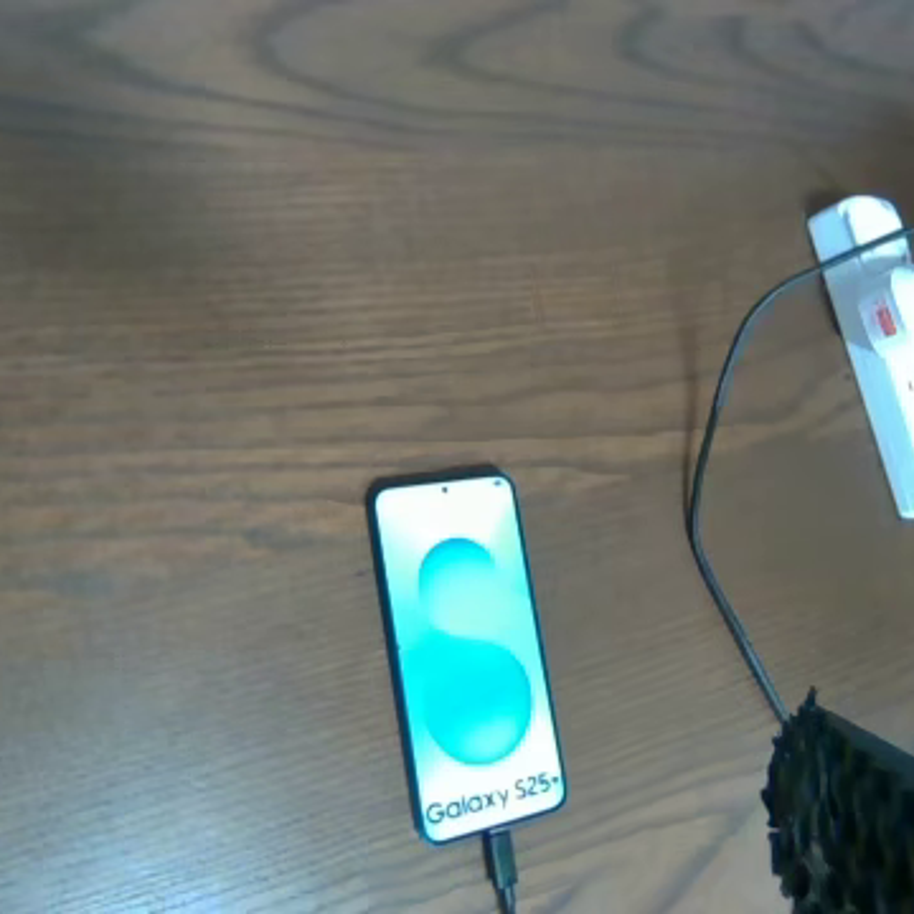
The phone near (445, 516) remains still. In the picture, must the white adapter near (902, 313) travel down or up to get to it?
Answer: down
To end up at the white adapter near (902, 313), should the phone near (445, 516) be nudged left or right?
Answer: right
